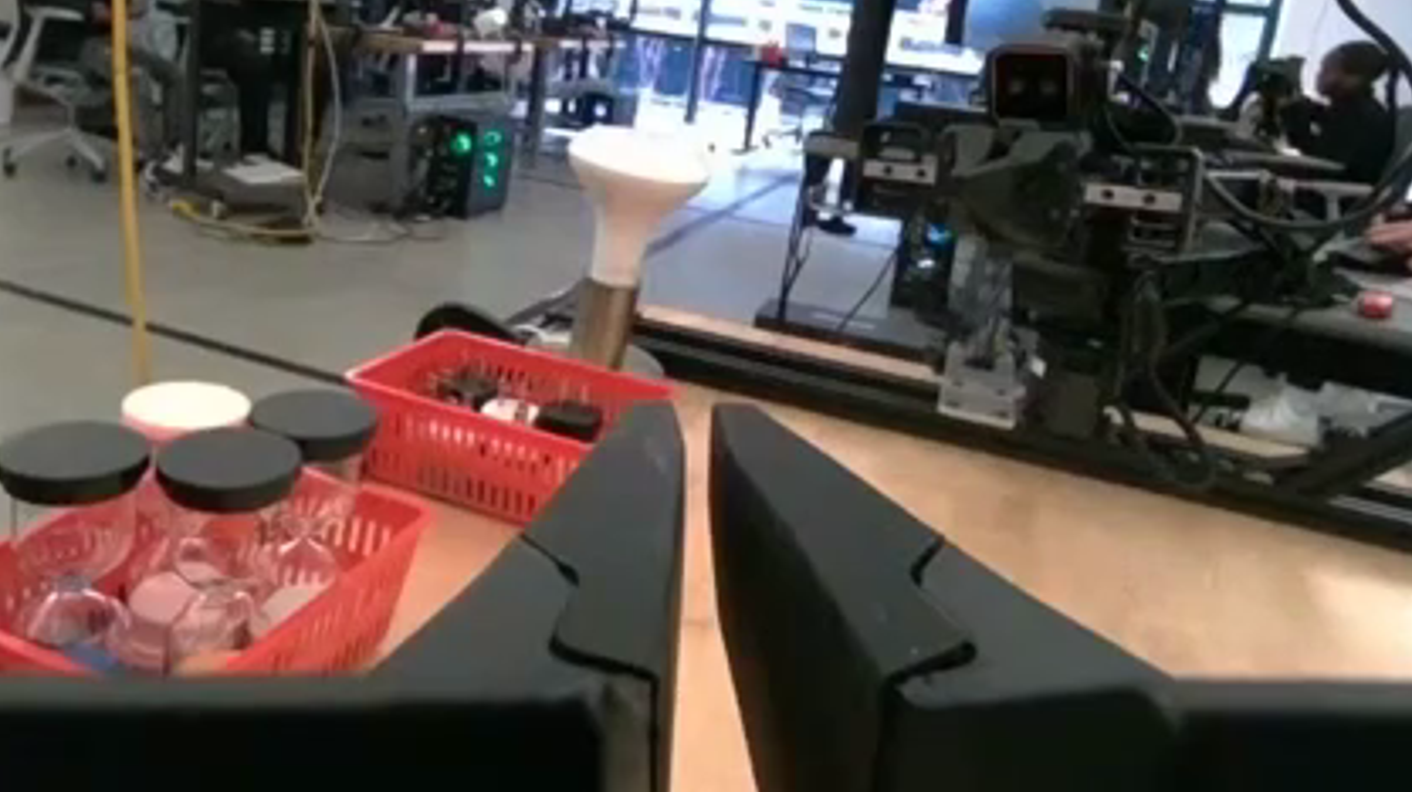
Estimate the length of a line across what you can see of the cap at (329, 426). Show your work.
Actual span ≈ 4.2 cm
Endpoints: (255, 426), (374, 426)
Apparent span = 374 − 255 = 119 px
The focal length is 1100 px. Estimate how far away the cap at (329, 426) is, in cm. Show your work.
Depth = focal length × actual span / apparent span = 1100 × 4.2 / 119 = 38.8 cm
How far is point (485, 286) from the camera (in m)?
3.967
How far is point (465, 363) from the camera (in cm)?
64.0
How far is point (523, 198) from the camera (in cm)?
529.1
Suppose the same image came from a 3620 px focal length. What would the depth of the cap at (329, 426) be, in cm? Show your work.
Depth = focal length × actual span / apparent span = 3620 × 4.2 / 119 = 127.8 cm
